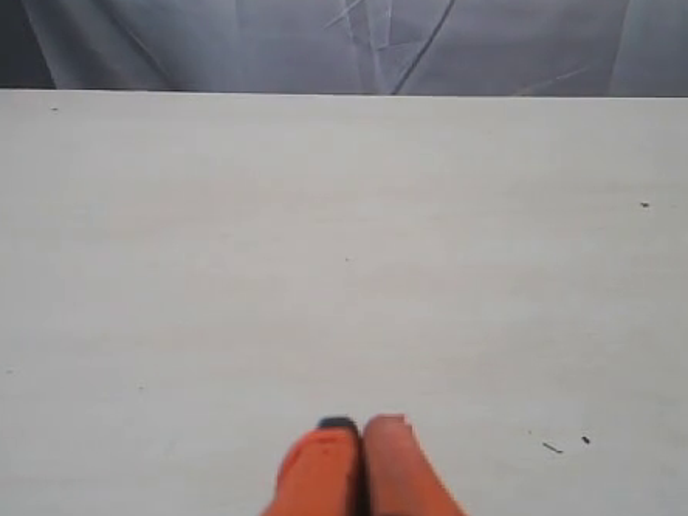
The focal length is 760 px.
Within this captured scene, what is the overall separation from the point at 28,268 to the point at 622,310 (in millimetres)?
340

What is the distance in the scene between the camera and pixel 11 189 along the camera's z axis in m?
0.516

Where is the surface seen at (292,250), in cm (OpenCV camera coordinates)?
(-3.2, -0.5, 47.0)

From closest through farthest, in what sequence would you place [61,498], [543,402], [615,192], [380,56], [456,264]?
[61,498], [543,402], [456,264], [615,192], [380,56]

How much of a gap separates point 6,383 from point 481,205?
31.4cm

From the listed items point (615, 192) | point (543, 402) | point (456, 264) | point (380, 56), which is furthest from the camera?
point (380, 56)

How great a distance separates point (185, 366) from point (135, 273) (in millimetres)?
86

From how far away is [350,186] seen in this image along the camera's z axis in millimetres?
539

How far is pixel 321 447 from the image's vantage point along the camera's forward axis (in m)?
0.103

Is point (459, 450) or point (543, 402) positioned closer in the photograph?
point (459, 450)

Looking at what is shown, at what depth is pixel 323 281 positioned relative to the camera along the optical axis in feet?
1.459

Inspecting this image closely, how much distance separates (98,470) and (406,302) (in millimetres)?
186

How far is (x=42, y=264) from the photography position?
0.448 meters

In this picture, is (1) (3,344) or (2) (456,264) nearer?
(1) (3,344)

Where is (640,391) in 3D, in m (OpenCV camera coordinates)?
(0.148, 0.066, 0.379)

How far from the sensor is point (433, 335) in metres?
0.408

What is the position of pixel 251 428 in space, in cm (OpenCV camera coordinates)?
(-4.2, 7.8, 34.9)

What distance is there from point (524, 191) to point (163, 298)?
0.267 metres

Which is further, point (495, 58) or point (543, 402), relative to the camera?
point (495, 58)

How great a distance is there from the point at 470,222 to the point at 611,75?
16.07 inches

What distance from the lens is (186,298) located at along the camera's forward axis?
42.6 cm

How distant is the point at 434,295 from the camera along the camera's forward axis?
1.437 ft

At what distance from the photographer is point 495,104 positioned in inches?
26.39
